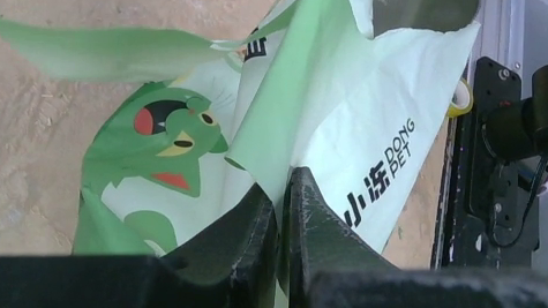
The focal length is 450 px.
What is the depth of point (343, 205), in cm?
16.6
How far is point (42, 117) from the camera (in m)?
0.326
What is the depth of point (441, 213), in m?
0.472
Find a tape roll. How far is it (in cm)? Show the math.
Pixel: (463, 97)
Endpoints: (457, 116), (468, 84)
Apparent size = √((468 − 457)² + (116 − 84)²) = 34 px
Physical size ≈ 4.1 cm
Depth = focal length × physical size ÷ apparent size = 450 × 4.1 ÷ 34 = 54.3 cm
